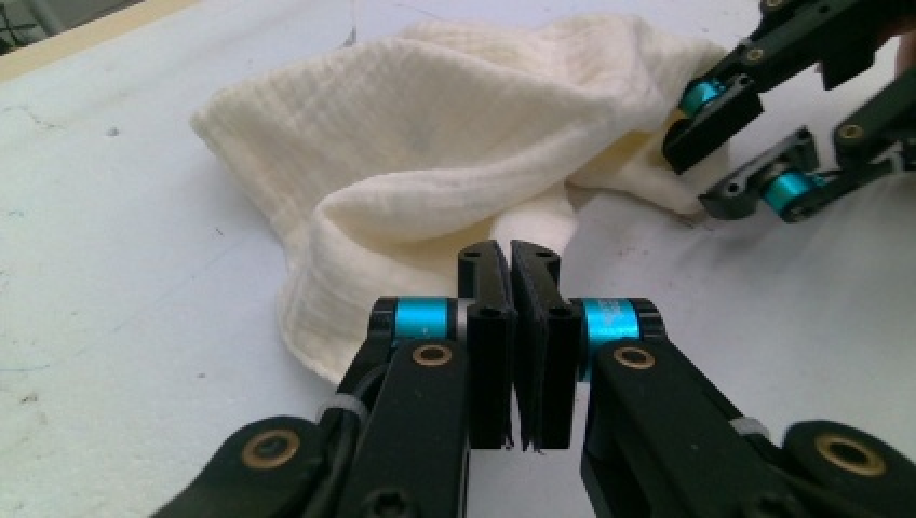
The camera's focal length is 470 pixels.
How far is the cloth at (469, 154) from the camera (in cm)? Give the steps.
Real span: about 19.8 cm
Edge pixels: (280, 235), (719, 48)
Span in pixels = sqrt((719 - 280)^2 + (235 - 48)^2) = 477 px
Depth = focal length * real span / span in pixels = 470 * 19.8 / 477 = 19.5 cm
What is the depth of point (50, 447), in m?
0.150
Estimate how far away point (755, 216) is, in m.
0.202
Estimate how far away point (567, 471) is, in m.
0.144
